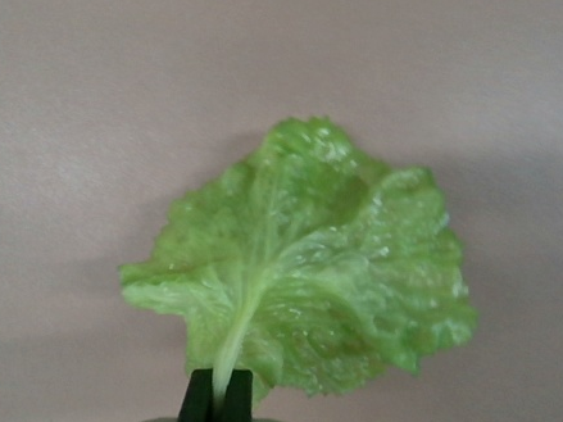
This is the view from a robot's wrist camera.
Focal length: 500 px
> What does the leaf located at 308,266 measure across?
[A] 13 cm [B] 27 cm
[A] 13 cm
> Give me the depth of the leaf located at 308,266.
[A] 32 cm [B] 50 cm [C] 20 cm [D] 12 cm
[C] 20 cm
